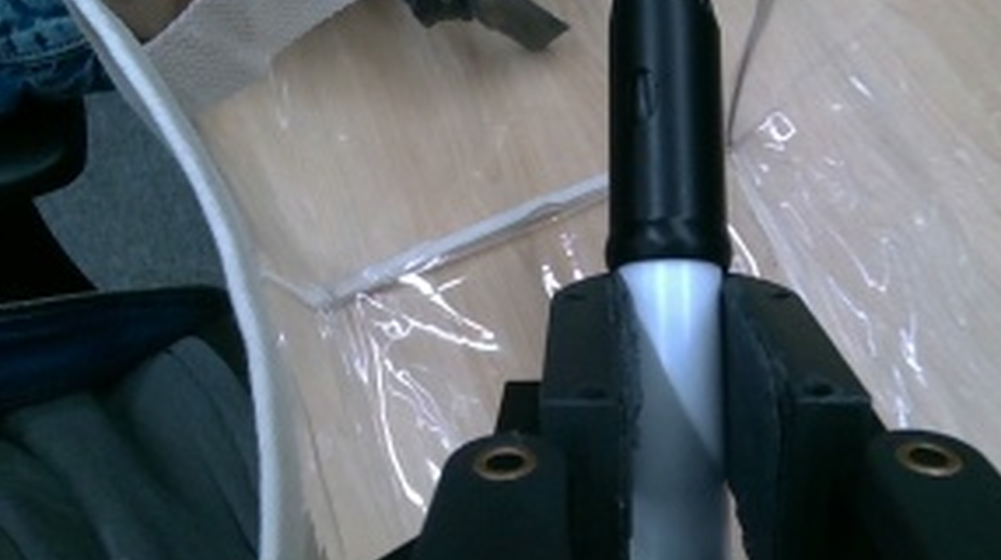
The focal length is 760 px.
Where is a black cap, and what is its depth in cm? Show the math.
Pixel: (670, 89)
Edge pixels: (610, 110), (722, 110)
Size in pixels = 722 − 610 = 112 px
Actual size ≈ 1.9 cm
Depth = focal length × actual size ÷ size in pixels = 760 × 1.9 ÷ 112 = 12.9 cm
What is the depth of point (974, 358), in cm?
32.4
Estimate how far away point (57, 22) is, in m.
0.34
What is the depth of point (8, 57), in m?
0.34
